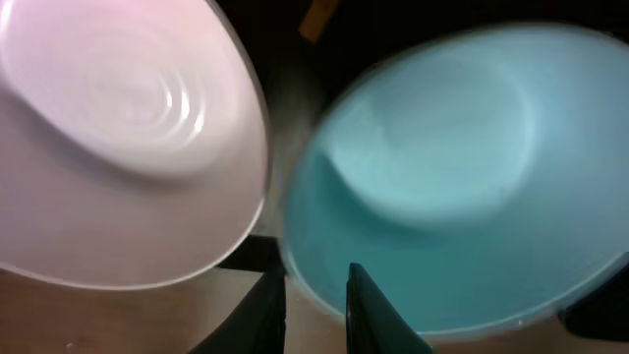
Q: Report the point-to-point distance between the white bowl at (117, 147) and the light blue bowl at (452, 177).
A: 14.6 centimetres
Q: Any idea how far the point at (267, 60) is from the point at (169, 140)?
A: 5.4 centimetres
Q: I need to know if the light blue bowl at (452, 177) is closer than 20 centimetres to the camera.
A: yes
